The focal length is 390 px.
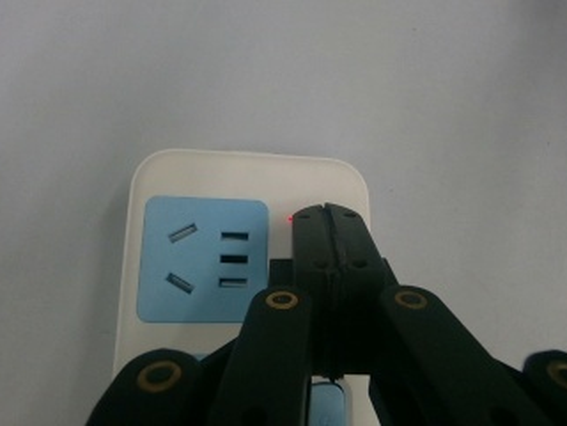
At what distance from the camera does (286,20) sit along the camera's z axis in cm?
16.3

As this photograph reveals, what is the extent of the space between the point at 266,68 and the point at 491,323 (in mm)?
135

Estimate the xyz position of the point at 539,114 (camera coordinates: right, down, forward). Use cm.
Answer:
(11.4, -4.4, 16.8)

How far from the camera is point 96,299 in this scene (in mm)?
132

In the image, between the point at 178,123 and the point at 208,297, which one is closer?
the point at 208,297

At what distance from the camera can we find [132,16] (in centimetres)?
15.5

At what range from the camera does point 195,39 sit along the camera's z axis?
0.512ft

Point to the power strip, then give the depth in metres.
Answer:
[181,178], 0.114 metres

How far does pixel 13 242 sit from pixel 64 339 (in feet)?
0.12

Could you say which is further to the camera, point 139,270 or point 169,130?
point 169,130

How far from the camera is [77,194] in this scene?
13.9 centimetres

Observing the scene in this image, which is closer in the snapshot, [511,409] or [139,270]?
[511,409]

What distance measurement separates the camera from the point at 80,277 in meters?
0.13

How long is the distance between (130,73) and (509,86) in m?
0.16

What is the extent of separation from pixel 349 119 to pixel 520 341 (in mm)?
109

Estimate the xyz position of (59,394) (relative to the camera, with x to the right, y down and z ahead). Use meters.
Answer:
(-0.073, 0.059, 0.125)

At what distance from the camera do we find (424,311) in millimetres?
67

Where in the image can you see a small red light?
(289, 219)

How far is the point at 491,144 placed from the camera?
162 millimetres
